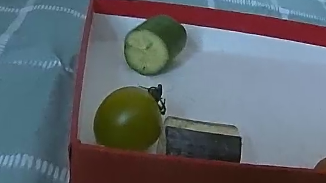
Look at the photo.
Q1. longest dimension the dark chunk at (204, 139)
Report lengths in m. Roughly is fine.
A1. 0.04 metres

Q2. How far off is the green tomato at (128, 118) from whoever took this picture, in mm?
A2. 209 millimetres

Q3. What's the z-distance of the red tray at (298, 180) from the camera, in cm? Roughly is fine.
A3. 19 centimetres

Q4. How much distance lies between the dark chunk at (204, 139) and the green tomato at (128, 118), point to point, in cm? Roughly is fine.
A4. 4 centimetres

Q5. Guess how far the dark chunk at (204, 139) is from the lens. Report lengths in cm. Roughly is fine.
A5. 19 centimetres

